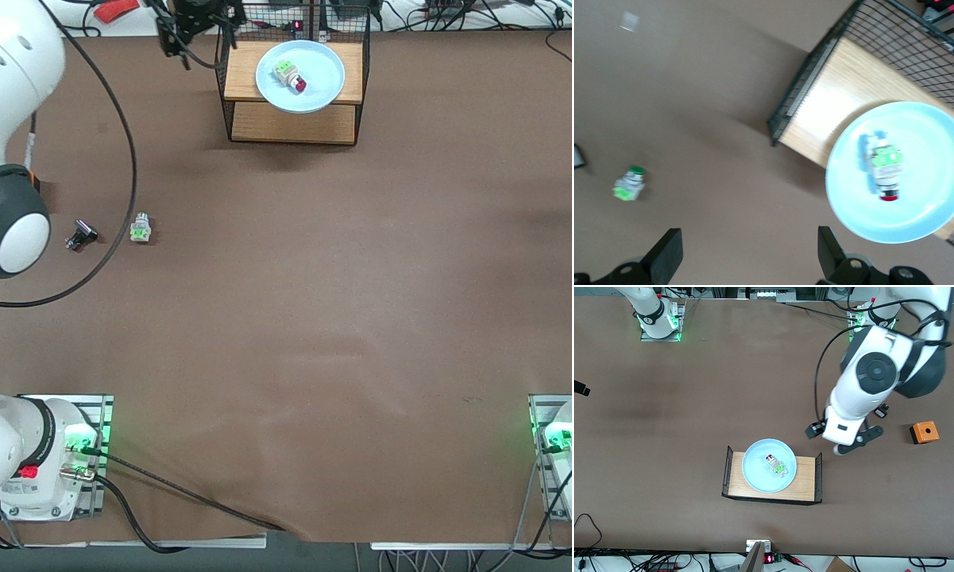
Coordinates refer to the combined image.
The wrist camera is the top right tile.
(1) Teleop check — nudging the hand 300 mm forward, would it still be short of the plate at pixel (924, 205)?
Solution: No
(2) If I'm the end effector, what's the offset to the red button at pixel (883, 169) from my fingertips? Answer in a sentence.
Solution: Head 151 mm right, 24 mm up and 111 mm forward.
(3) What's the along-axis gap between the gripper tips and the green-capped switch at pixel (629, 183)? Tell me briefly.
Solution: 278 mm forward.
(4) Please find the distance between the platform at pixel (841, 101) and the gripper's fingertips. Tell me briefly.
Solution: My estimate: 200 mm.
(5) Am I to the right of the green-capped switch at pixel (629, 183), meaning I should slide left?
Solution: Yes
